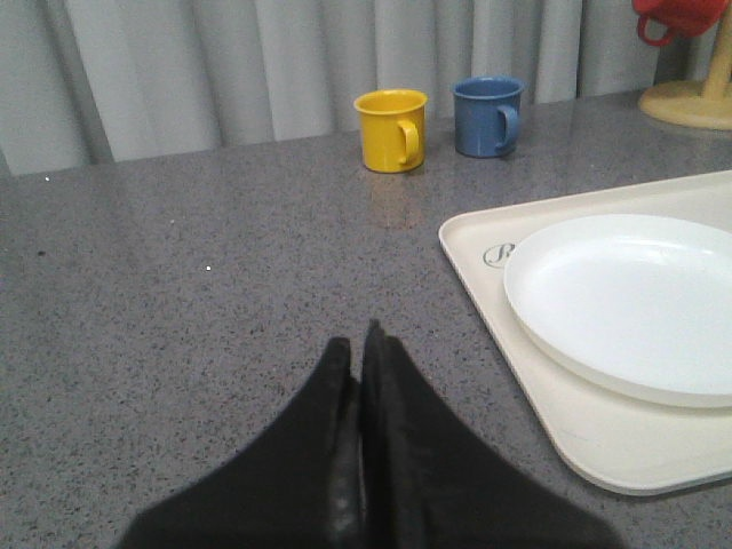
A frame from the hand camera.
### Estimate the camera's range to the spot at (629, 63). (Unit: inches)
29.3

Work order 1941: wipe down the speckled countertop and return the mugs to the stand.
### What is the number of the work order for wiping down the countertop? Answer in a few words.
Work order 1941

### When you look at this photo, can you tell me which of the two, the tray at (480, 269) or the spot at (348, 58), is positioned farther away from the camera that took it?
spot at (348, 58)

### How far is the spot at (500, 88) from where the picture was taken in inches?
24.3

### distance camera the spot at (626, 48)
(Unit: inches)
28.8

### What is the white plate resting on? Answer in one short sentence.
The white plate is on a cream tray.

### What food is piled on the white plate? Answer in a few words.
None, the plate is empty.

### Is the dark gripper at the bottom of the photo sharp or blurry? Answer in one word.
Blurry

